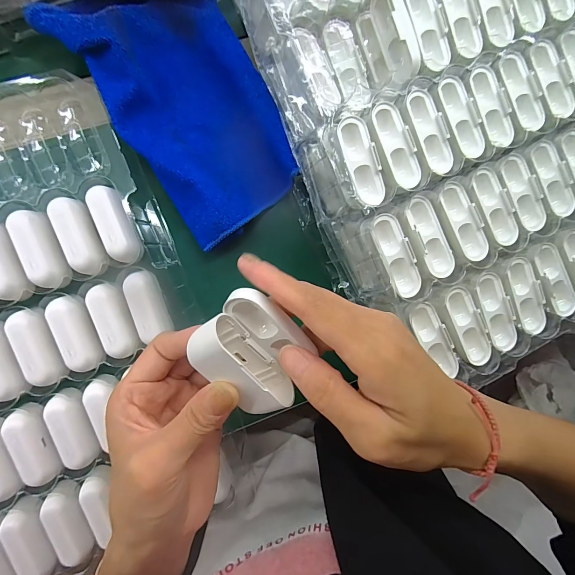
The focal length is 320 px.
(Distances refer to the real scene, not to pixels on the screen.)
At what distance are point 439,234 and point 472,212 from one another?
34mm

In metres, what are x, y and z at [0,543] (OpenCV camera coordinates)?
(-0.228, 0.204, 0.256)

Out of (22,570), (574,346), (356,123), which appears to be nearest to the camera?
(356,123)

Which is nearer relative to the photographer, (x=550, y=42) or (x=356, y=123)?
(x=356, y=123)

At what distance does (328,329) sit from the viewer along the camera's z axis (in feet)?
0.499

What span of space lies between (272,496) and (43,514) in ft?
0.620

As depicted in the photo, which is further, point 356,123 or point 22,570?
point 22,570

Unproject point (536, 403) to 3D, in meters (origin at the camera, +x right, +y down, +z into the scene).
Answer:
(0.722, 0.338, 0.937)

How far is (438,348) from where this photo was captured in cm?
25.7

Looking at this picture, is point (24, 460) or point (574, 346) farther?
point (574, 346)

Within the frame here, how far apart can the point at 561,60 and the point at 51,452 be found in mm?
533

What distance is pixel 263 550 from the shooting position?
0.221 meters

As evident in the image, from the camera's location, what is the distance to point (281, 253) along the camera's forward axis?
12.47 inches

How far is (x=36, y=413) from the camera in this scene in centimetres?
26.0

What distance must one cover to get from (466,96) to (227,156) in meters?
0.200

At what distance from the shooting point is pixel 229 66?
0.267m

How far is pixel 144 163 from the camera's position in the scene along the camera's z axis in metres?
0.283

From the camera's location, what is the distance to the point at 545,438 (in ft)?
0.625

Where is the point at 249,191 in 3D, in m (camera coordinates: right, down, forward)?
(-0.033, -0.085, 0.286)

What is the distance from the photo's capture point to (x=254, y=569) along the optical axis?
0.210 metres

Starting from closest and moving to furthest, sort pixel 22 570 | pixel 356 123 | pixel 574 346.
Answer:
pixel 356 123 < pixel 22 570 < pixel 574 346

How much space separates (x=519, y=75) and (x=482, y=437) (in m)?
0.283

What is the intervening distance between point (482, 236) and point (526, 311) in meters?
0.080
